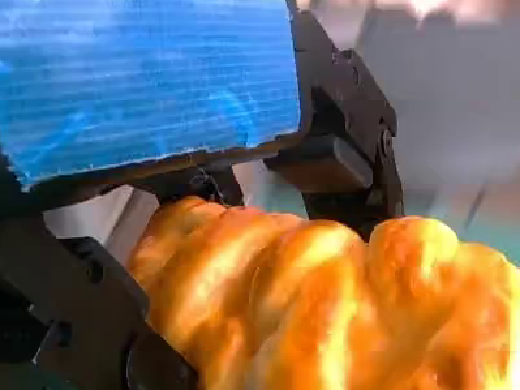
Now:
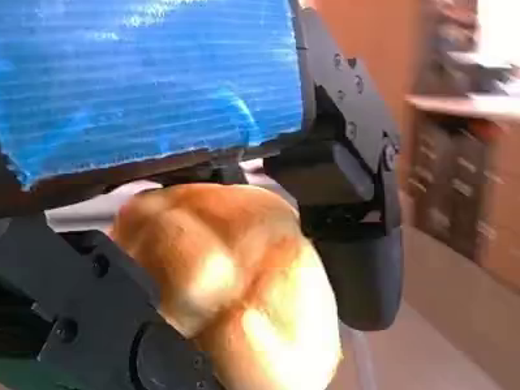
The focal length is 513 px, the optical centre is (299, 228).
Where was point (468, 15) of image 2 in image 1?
out of view
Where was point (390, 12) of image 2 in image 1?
out of view
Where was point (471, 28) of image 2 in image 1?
out of view
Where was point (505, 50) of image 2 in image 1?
out of view
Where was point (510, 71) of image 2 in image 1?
out of view
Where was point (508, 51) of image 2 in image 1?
out of view
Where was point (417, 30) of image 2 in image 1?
out of view
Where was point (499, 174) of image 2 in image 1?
out of view
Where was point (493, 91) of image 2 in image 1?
out of view
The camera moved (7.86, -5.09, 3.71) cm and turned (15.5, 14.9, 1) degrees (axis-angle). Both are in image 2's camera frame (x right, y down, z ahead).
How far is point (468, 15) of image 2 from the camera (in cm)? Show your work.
Same point in image 1: out of view, so can't triangulate
Depth ≈ 307.6 cm
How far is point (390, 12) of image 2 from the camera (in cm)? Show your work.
Same point in image 1: out of view, so can't triangulate
Depth ≈ 355.4 cm
